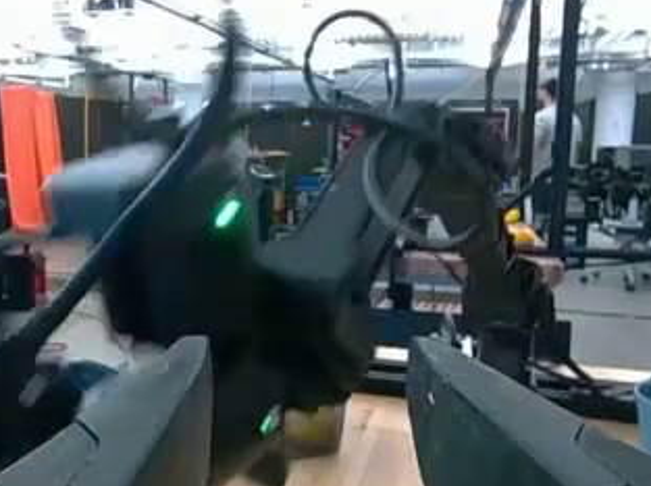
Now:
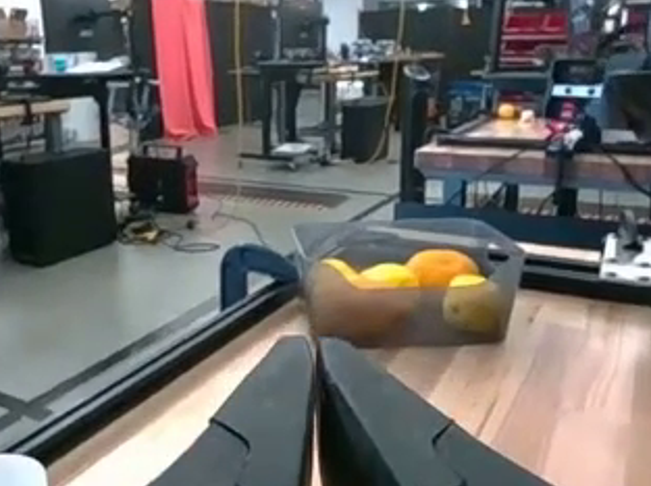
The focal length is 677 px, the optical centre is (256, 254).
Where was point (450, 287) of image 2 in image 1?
hidden
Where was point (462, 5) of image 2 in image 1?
[303, 107]
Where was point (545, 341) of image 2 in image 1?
[378, 447]
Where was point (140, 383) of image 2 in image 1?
out of view
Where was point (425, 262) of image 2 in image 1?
hidden
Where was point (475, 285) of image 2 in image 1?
hidden
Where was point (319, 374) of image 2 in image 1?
on the gripper
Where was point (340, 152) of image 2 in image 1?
hidden
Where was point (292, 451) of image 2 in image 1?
on the gripper
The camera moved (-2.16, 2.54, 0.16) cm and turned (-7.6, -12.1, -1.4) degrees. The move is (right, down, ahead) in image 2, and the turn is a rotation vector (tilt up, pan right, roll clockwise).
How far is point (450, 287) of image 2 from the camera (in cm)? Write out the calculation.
In image 1: hidden, so can't triangulate
Depth by eye ≈ 58.3 cm
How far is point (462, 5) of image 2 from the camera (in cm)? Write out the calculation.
In image 1: (303, 107)
Lens distortion: small
Corrected for the turn = (303, 107) rotated by (7.6, 12.1, 1.4) degrees = (461, 4)
Shift in x = 461 - 462 = -1 px, too small to triangulate
Depth by eye ≈ 514.6 cm
